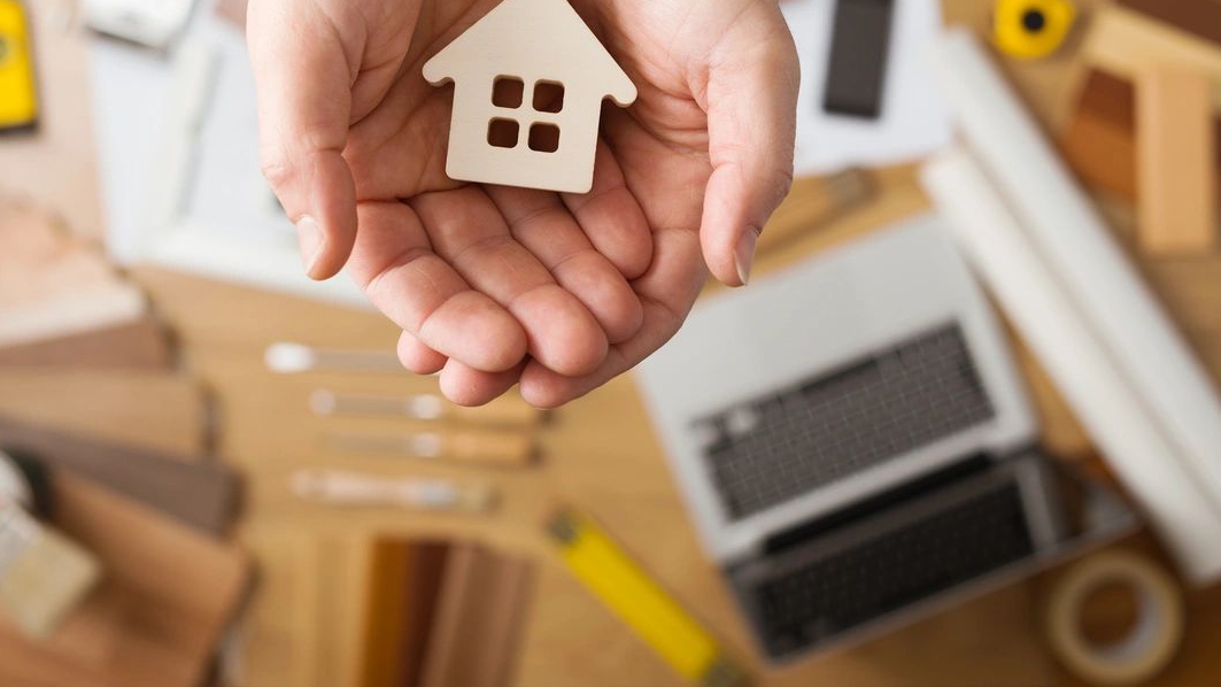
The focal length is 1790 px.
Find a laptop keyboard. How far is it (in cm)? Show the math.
Pixel: (842, 422)
Opposite edges: (710, 473), (976, 371)
Size in the image = √((976 − 710)² + (473 − 371)²) = 285 px
True size ≈ 26.2 cm
Depth = focal length × true size / size in the image = 1790 × 26.2 / 285 = 164.6 cm
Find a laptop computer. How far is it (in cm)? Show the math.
Pixel: (860, 444)
Opposite edges: (693, 315), (1024, 568)
Size in the image = √((1024 − 693)² + (568 − 315)²) = 417 px
True size ≈ 38.3 cm
Depth = focal length × true size / size in the image = 1790 × 38.3 / 417 = 164.4 cm
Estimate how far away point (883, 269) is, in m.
1.666
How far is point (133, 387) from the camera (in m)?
1.670
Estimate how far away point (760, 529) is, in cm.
164.6
